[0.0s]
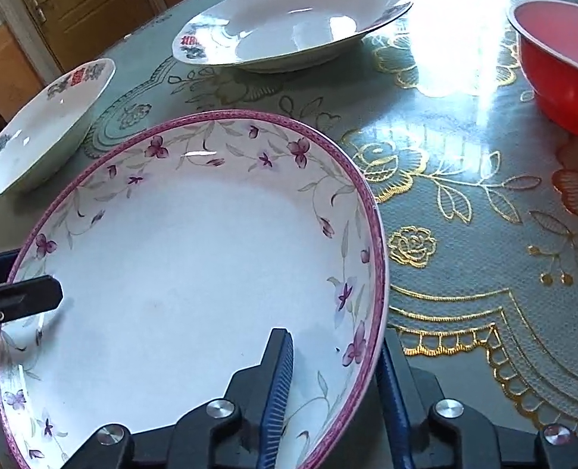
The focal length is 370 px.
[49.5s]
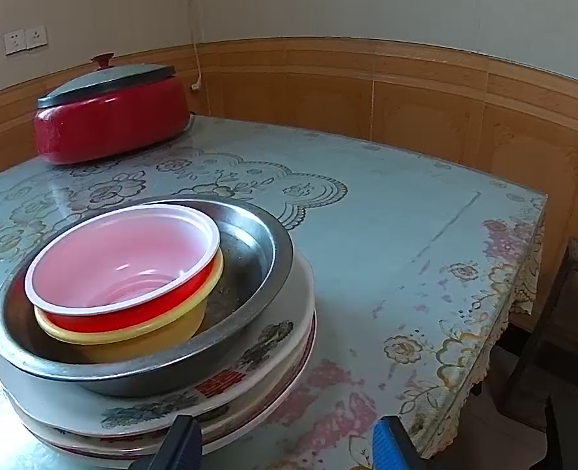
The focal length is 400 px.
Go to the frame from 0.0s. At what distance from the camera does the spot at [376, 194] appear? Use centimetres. ~17.5 centimeters
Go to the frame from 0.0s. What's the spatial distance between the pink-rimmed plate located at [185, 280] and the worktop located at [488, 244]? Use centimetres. ~13.8 centimeters
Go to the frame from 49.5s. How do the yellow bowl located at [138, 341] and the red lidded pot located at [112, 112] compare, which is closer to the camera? the yellow bowl
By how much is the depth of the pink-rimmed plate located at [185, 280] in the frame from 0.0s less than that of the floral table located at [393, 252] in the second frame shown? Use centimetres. 20.1 centimeters
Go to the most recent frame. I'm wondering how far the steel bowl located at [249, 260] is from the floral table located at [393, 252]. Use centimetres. ~17.3 centimeters
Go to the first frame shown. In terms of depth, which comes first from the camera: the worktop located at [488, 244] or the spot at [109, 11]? the worktop located at [488, 244]
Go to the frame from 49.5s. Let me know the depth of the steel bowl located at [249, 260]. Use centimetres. ~24.4 centimeters
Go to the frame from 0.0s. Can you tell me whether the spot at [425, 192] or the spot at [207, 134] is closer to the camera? the spot at [425, 192]
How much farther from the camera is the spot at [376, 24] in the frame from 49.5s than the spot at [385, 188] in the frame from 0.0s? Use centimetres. 106.2 centimeters
